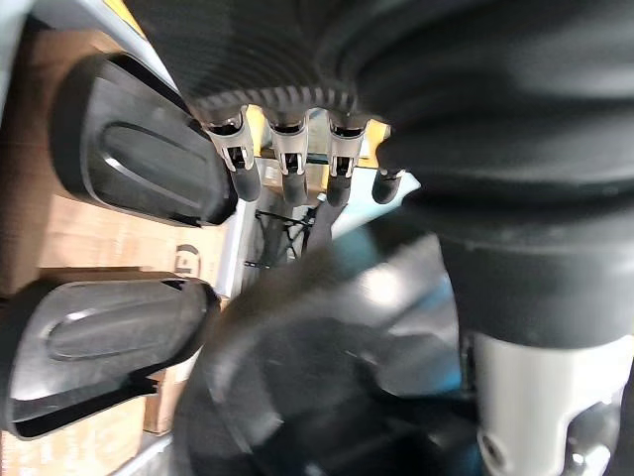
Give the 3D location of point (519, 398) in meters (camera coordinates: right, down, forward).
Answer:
(0.048, 0.037, 0.073)

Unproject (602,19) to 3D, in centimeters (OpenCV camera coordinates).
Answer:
(3.5, -2.9, 3.6)

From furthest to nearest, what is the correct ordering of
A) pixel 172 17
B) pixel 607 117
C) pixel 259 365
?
pixel 259 365 → pixel 172 17 → pixel 607 117

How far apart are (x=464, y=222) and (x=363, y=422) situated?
0.326ft

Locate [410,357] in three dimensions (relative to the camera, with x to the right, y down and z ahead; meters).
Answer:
(0.033, 0.043, 0.117)

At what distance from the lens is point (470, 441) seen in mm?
104

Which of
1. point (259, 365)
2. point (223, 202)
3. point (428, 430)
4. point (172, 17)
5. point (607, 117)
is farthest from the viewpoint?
point (223, 202)

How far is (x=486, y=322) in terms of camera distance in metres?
0.068

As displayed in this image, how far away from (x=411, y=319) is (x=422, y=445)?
4.9 centimetres

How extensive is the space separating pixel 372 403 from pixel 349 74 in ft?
0.384

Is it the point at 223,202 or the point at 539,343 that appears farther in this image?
the point at 223,202

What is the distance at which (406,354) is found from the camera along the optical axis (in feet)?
0.382

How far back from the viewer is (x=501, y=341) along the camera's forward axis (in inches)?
2.67

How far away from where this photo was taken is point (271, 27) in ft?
0.191

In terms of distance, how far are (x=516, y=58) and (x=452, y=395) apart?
11.1 cm

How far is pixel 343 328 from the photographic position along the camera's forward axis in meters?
0.113

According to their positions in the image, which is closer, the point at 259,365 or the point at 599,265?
the point at 599,265

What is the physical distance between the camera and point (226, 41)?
0.065m

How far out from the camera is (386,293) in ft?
0.357

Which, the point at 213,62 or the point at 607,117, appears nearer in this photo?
the point at 607,117

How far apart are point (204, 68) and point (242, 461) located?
0.111 m

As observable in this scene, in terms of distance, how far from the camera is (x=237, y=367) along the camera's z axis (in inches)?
3.44

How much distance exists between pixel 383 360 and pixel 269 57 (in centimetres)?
10.6
